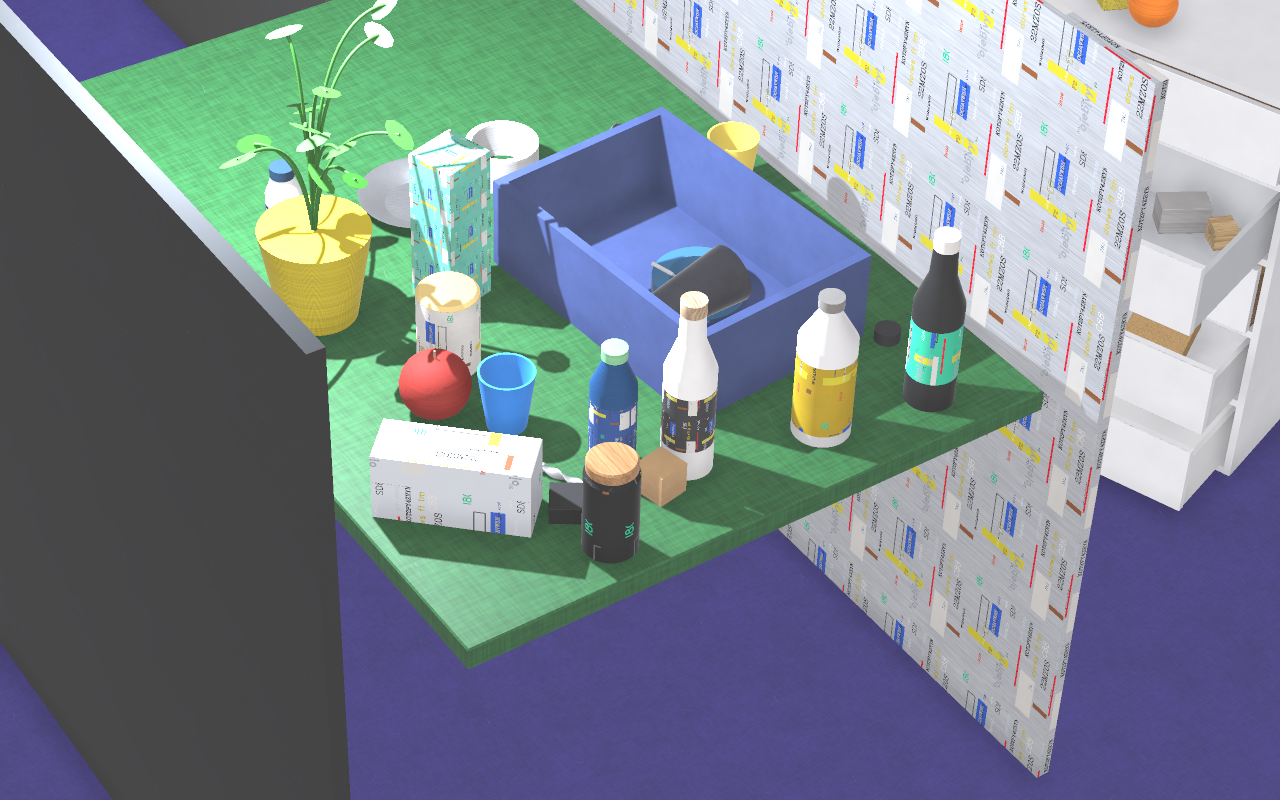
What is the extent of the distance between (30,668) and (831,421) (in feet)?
4.138

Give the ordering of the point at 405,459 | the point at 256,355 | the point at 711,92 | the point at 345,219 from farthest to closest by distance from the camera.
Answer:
the point at 711,92 → the point at 345,219 → the point at 405,459 → the point at 256,355

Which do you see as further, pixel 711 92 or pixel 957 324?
pixel 711 92

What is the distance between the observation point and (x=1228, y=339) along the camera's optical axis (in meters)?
4.296

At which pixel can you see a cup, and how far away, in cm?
(506, 391), 317.3 cm

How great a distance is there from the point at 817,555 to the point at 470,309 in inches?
39.77

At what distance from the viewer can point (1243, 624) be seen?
4.033m

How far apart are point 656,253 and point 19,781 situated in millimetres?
1101

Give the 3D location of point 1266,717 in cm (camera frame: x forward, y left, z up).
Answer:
(389.5, -85.2, -43.2)

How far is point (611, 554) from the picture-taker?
120.33 inches

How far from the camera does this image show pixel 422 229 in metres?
3.346

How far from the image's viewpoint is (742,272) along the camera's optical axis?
333.4cm

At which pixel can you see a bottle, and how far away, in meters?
(936, 329), 3.204 meters

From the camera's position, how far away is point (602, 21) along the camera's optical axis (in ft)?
13.346

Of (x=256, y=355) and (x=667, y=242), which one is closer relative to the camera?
(x=256, y=355)

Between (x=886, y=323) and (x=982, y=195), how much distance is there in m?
0.204

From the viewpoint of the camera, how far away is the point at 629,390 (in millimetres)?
3106

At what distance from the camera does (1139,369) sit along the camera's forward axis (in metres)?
4.133

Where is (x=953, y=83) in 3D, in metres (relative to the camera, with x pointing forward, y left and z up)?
(3.405, -0.373, 0.376)
